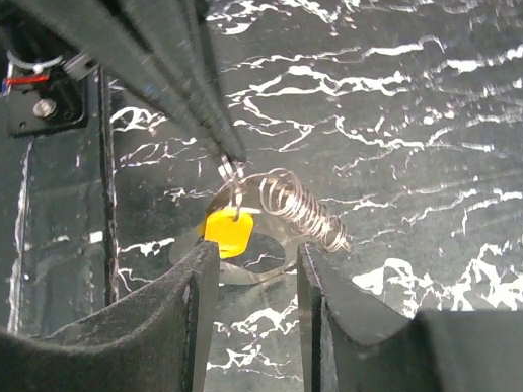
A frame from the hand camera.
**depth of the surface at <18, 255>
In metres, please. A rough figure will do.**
0.34 metres

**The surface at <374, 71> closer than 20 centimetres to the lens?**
No

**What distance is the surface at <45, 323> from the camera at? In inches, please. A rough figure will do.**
13 inches

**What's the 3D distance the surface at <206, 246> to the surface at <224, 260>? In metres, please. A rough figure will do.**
0.20 metres

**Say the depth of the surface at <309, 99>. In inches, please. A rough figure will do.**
16 inches

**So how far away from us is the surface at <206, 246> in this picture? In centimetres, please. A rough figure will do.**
14 centimetres

